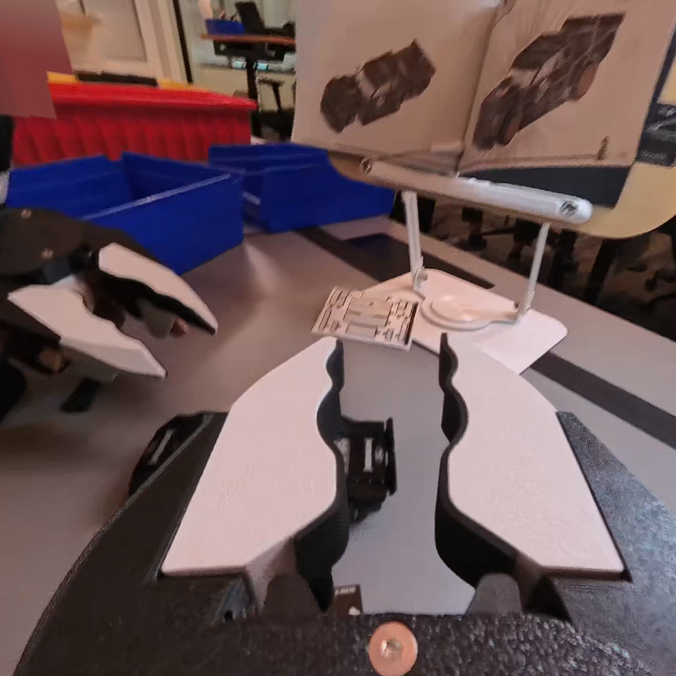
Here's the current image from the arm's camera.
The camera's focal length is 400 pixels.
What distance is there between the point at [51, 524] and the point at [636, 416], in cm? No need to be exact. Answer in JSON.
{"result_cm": 44}
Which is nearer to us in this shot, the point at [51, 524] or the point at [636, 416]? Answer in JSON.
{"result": "point at [51, 524]"}
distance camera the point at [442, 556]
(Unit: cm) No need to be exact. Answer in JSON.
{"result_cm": 7}
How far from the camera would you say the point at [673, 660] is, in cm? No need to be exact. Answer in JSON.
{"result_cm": 4}
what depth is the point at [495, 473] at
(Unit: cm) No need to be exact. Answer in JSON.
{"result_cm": 7}
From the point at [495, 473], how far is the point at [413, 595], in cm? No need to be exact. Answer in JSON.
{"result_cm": 18}
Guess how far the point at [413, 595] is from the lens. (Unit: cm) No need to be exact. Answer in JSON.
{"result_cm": 21}
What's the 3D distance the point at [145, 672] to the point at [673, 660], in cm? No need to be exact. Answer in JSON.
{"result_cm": 7}
